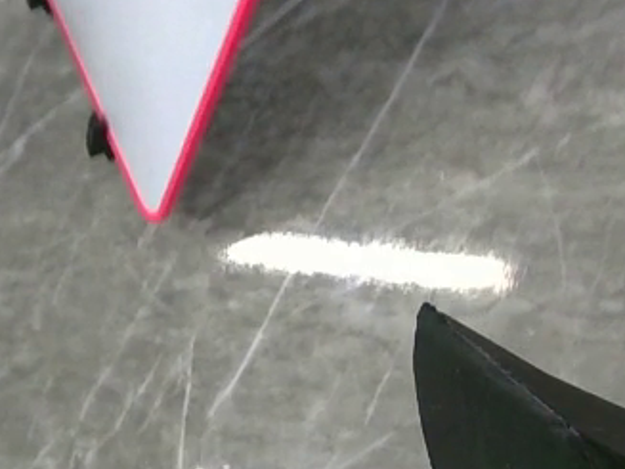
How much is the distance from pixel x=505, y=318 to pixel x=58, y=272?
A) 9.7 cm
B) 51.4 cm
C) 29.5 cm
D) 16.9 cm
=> C) 29.5 cm
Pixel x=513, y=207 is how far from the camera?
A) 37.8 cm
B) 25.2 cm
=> A) 37.8 cm
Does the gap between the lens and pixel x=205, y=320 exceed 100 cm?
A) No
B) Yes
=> A) No
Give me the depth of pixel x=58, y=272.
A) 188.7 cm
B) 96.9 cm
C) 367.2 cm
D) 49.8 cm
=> D) 49.8 cm
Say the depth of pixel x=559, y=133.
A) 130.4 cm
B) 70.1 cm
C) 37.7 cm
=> C) 37.7 cm
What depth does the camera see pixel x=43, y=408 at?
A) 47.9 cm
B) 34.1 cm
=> A) 47.9 cm
